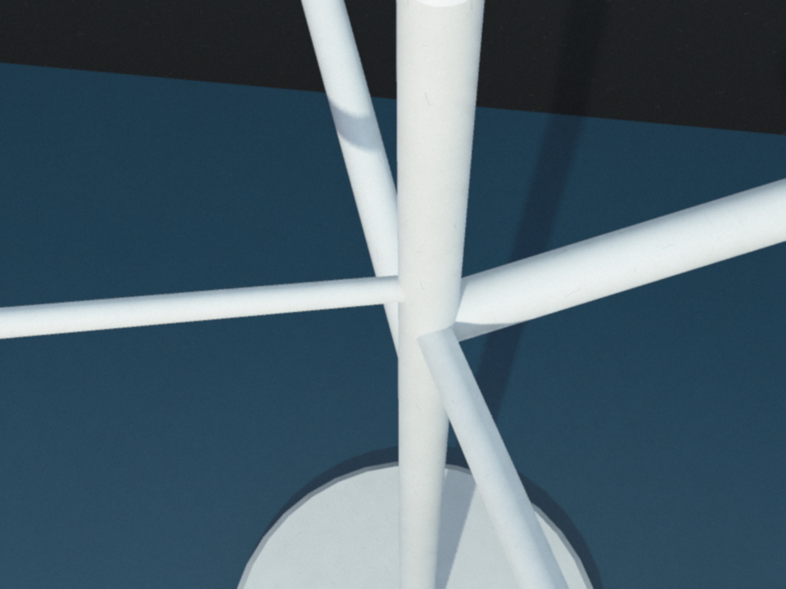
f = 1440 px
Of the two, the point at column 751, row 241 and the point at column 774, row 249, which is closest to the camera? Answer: The point at column 751, row 241
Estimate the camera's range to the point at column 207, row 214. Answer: Approx. 25.9 in
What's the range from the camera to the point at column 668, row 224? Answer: Approx. 11.4 in
